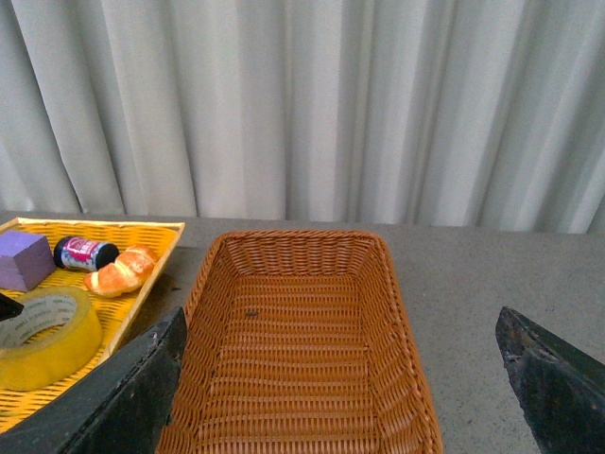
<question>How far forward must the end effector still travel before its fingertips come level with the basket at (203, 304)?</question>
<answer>~26.0 centimetres.</answer>
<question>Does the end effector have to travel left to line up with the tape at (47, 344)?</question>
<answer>Yes.</answer>
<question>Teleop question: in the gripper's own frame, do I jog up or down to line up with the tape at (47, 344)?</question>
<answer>Down.</answer>
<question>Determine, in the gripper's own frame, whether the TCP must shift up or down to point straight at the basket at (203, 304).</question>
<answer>Down.</answer>
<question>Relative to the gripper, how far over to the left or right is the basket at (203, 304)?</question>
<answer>Left: 12.4 centimetres.</answer>
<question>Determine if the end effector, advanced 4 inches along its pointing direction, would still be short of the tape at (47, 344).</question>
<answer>Yes.</answer>
